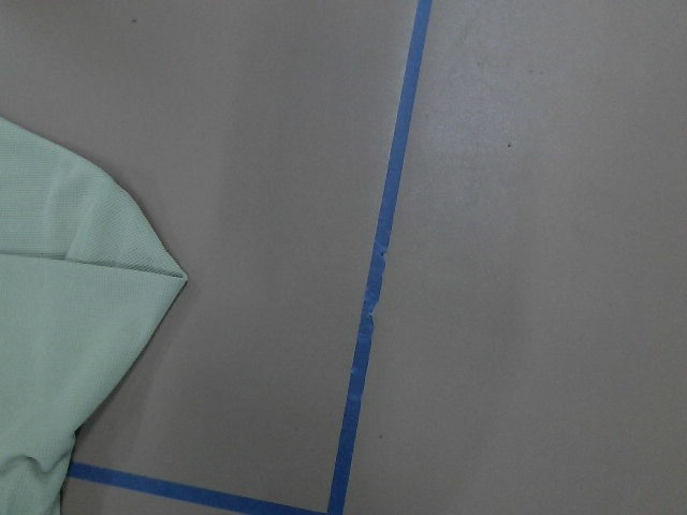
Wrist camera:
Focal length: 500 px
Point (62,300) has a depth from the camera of 13.3 inches.
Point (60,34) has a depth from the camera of 15.0 inches.
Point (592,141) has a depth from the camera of 13.5 inches.
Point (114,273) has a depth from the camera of 13.2 inches.
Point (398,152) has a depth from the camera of 13.8 inches.
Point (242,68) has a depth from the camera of 14.5 inches.
